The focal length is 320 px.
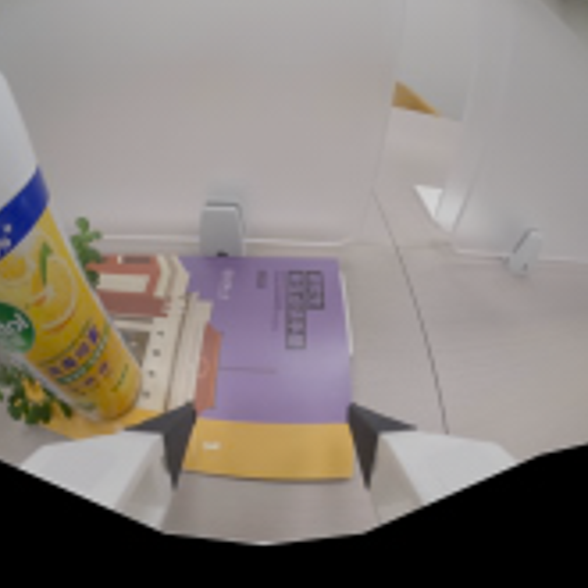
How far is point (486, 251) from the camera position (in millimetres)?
309

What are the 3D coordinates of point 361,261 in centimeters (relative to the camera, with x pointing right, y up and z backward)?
(6.7, 3.0, -30.0)

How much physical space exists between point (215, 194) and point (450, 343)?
0.243m

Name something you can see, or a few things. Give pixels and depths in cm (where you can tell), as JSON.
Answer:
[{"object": "white table", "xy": [525, 347]}, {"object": "purple book", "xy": [279, 343], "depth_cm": 22.4}, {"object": "reddish cover", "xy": [137, 294], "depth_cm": 24.2}, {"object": "tall yellow spray can", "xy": [23, 247], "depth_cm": 7.5}]

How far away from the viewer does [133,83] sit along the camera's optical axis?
16.7cm

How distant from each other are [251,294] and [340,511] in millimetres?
178

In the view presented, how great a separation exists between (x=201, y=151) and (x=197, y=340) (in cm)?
14.7

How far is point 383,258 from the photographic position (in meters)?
0.305

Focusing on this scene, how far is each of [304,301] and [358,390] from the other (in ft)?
0.268

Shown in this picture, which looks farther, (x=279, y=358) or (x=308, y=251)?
(x=308, y=251)

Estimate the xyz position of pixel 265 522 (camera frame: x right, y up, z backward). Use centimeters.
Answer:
(-1.3, -14.1, -15.2)

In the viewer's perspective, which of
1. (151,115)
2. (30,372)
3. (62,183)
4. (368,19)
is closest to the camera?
(30,372)

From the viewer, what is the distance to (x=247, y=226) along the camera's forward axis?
0.279m

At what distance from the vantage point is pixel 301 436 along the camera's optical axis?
185 millimetres

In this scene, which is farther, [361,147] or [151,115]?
[361,147]

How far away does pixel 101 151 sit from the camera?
20.6cm

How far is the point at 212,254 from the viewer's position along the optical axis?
0.271 m

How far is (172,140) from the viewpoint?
0.209m
